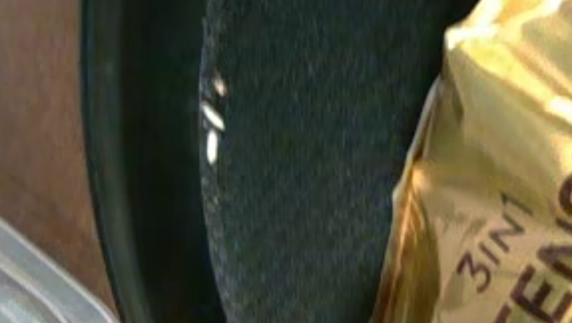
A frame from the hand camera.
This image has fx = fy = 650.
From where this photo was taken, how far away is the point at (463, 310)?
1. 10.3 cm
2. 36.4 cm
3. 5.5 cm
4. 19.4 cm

1

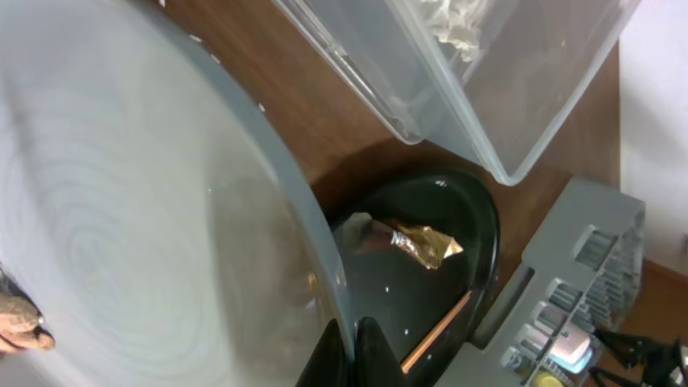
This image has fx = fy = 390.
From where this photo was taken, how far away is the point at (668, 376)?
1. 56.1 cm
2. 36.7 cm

1

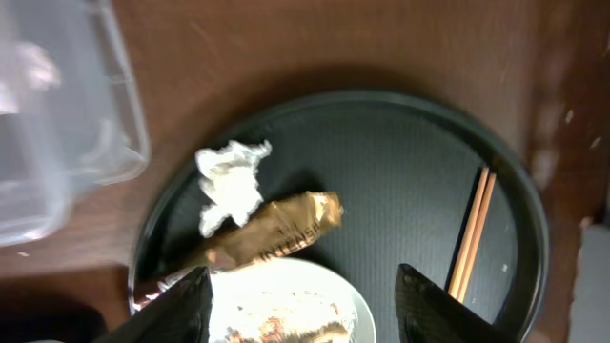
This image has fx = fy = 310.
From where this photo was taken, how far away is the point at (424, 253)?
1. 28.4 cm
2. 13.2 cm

1

